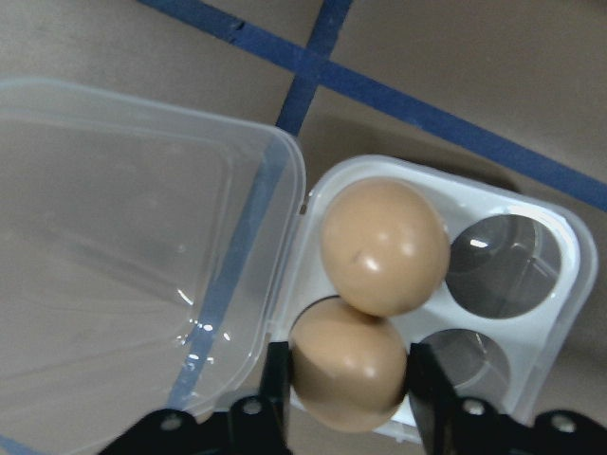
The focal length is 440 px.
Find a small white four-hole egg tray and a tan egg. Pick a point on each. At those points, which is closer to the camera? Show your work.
Small white four-hole egg tray: at (560, 314), depth ≈ 15.9 cm
Tan egg: at (348, 364), depth ≈ 13.6 cm
Compare the depths: 13.6 < 15.9
Answer: tan egg
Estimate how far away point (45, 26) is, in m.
0.174
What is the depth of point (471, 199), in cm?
15.1
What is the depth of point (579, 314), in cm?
19.0
